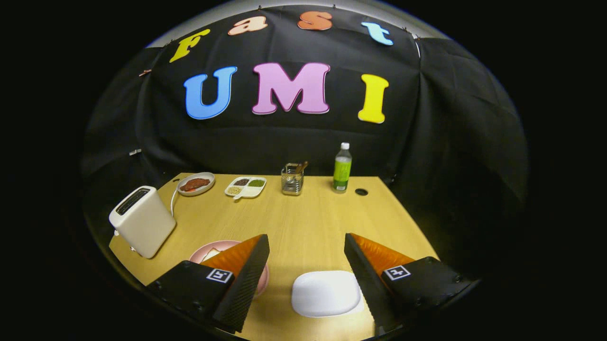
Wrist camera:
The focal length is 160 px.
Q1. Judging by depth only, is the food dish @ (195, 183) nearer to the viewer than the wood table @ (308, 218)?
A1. no

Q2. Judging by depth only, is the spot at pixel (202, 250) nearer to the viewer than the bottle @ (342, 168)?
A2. yes

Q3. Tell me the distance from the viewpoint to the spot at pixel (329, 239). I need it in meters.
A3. It's 0.366 m away.

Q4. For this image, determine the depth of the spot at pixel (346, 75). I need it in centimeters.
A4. 54.8 cm or so.

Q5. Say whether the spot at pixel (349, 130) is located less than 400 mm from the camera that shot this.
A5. no

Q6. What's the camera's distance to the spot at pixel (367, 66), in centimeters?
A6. Looks like 52.0 cm.

